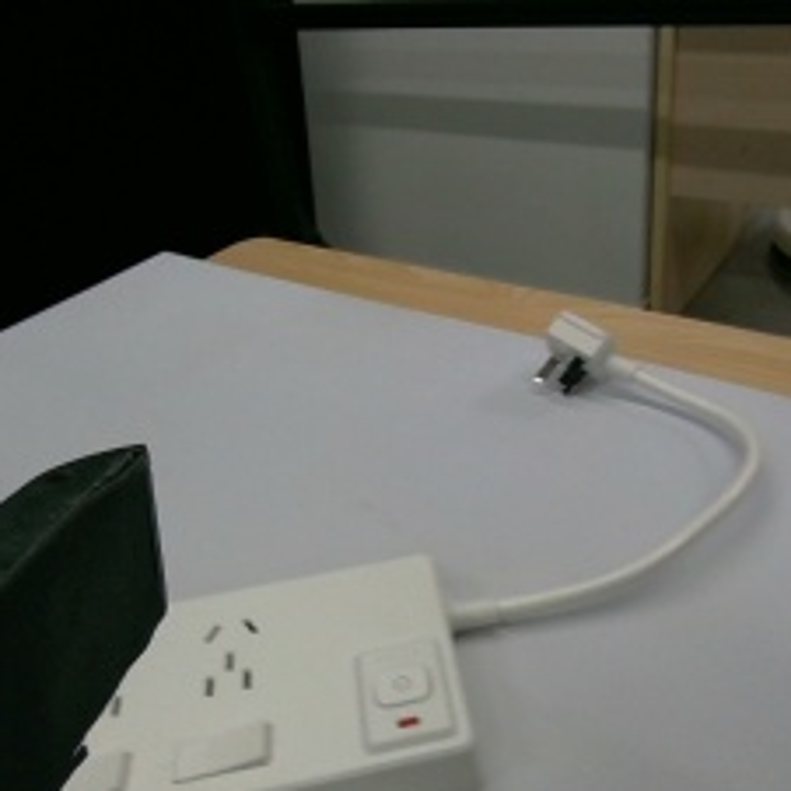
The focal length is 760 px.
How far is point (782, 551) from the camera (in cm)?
30.9
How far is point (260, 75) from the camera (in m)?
1.466
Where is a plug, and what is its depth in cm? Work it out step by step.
Location: (579, 341)
Endpoints: (557, 387), (590, 322)
Apparent size = sqrt((590 - 557)**2 + (387 - 322)**2) = 73 px
True size ~ 4.0 cm
Distance from the camera = focal length * true size / apparent size = 760 * 4.0 / 73 = 41.6 cm
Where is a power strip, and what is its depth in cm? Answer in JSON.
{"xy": [285, 726], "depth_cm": 23.9}
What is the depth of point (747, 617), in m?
0.284
